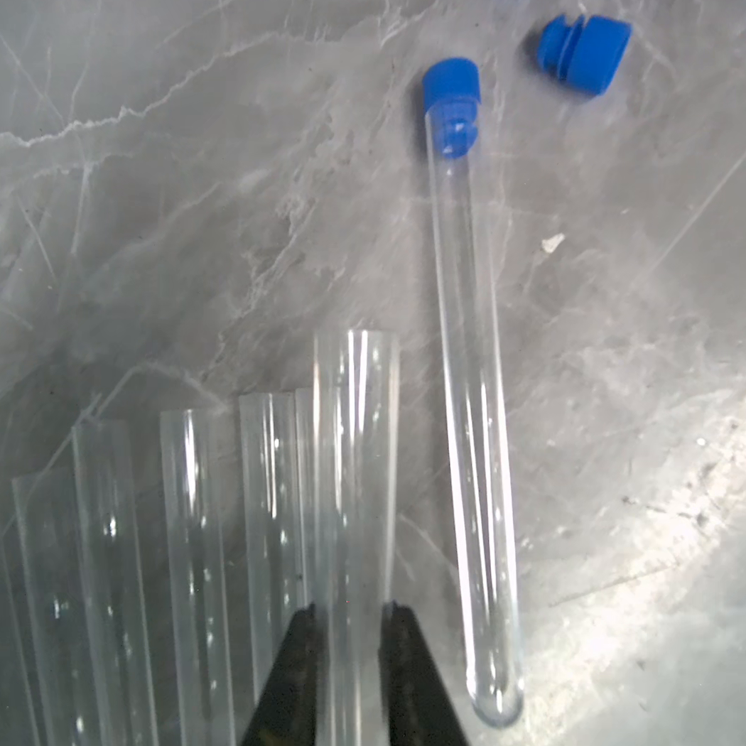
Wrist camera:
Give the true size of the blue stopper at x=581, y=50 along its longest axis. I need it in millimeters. 21
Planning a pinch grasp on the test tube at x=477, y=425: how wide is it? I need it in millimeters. 15
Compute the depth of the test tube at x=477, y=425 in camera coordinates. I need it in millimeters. 131
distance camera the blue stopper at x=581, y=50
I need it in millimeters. 121
